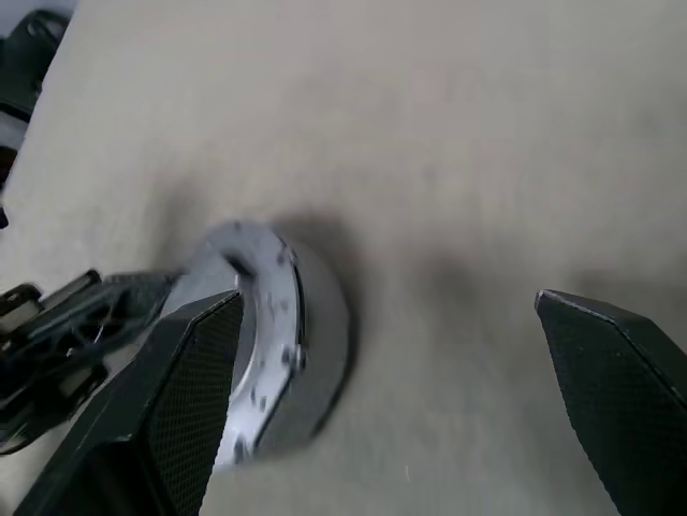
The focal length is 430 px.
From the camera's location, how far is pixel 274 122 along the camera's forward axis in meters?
0.225

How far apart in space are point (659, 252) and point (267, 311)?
0.357 ft

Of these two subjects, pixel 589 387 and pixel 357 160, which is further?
pixel 357 160

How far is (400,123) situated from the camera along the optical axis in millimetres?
171

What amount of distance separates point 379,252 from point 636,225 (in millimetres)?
80

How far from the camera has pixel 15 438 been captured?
0.582 feet

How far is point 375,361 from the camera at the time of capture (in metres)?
0.144

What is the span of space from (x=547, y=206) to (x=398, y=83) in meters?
0.088

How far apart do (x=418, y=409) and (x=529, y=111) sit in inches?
4.01

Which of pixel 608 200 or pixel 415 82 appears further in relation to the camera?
pixel 415 82

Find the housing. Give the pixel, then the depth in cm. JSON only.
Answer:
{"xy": [312, 338], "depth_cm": 13.0}

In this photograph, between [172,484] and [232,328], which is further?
[232,328]

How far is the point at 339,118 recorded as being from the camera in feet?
0.639

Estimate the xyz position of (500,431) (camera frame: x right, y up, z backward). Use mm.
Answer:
(44, -46, -113)

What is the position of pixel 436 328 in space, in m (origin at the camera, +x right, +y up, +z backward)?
(0.031, -0.022, -0.134)

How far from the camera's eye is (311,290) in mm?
135

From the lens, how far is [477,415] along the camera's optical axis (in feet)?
0.386

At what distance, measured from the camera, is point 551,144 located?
0.421ft
